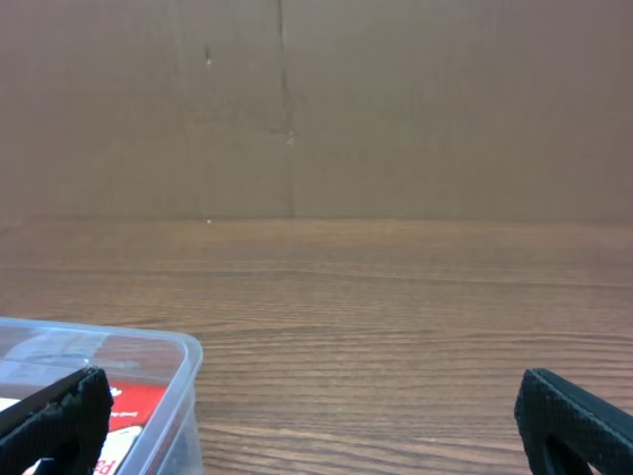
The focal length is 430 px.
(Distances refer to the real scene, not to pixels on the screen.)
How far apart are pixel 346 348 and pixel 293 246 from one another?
213 millimetres

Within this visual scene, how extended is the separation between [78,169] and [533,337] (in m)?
0.645

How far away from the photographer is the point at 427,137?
57.5cm

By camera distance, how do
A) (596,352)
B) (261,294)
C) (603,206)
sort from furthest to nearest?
1. (603,206)
2. (261,294)
3. (596,352)

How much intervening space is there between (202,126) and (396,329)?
1.273 ft

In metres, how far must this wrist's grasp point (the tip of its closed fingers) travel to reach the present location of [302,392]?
0.259

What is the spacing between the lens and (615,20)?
49.4 centimetres

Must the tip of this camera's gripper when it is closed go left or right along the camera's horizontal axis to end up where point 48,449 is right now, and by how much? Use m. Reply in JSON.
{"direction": "left", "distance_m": 0.045}

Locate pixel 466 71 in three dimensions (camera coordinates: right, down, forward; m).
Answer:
(0.186, -0.206, 0.534)

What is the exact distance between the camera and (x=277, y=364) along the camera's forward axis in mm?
367

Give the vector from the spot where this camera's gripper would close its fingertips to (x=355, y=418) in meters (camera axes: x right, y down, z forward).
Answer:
(0.031, 0.099, 0.220)

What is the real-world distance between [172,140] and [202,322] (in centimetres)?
30.5

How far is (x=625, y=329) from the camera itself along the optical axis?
395 mm

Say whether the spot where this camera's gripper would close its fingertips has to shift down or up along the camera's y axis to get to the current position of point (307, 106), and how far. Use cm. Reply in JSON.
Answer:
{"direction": "up", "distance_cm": 21.0}

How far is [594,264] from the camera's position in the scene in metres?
0.500

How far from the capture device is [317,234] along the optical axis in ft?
1.968

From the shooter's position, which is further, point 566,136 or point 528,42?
point 566,136

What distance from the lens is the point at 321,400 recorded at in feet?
1.087

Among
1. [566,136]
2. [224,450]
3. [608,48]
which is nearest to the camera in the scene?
[224,450]

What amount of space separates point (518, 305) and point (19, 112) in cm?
70.8

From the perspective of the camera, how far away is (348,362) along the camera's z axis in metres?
0.368

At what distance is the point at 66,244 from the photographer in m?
0.597

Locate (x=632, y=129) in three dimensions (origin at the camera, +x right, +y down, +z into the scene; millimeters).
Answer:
(400, -136, 545)

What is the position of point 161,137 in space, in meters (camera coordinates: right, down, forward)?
(-0.223, -0.143, 0.608)

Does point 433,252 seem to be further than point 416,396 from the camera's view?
Yes

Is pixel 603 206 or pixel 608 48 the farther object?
pixel 603 206

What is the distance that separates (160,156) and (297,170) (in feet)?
0.668
